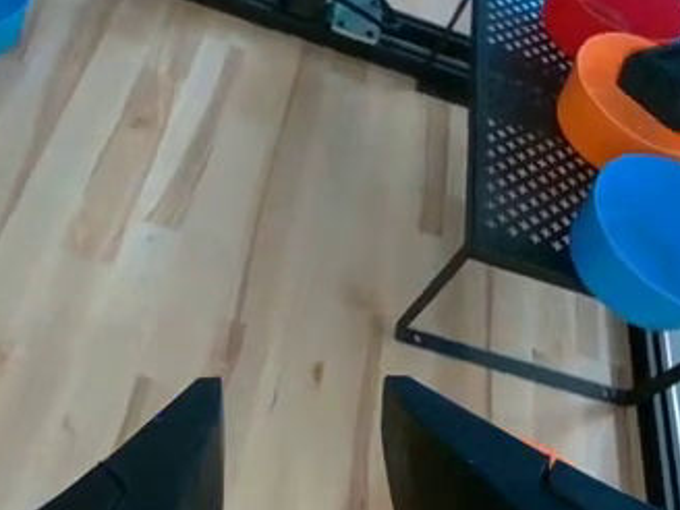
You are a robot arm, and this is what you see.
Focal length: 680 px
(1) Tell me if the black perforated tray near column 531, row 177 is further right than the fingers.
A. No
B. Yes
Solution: B
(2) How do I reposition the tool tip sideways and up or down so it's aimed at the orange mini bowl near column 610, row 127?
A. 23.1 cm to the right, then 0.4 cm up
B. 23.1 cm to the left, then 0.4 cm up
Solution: A
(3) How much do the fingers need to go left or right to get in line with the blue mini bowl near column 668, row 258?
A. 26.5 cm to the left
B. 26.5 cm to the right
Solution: B
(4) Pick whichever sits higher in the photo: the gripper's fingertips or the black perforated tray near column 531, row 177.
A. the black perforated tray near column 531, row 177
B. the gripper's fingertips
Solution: A
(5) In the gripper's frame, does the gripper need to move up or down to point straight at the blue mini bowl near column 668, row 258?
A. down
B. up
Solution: A
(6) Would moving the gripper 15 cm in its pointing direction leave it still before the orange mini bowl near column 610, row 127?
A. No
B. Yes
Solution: B
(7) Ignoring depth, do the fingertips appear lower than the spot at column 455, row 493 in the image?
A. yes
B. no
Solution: B
